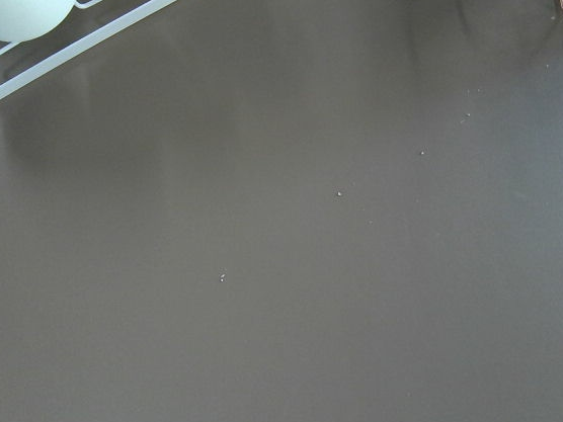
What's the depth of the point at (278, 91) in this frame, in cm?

Roughly 37.5 centimeters.

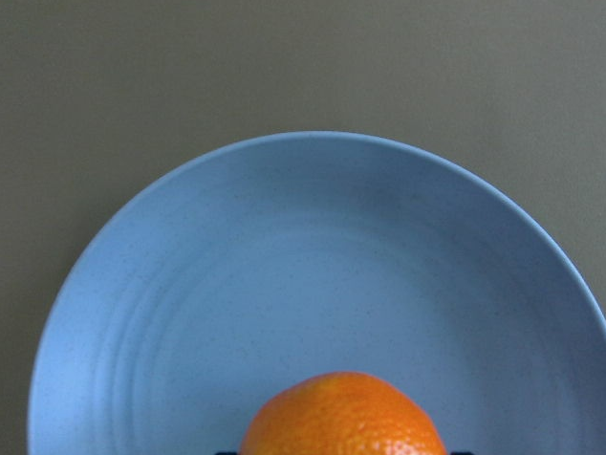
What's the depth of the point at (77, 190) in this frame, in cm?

Roughly 21.5 centimeters.

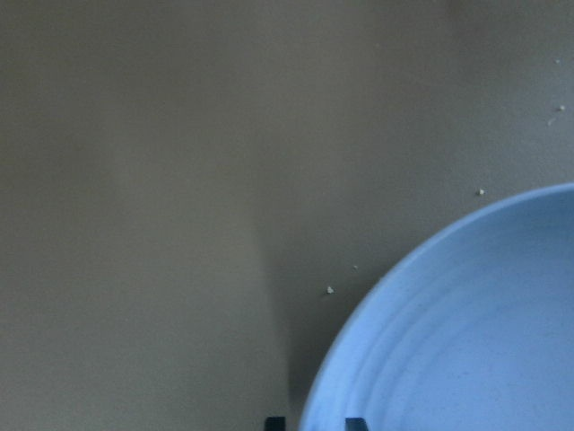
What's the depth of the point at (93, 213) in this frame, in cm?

Roughly 16.3 centimeters.

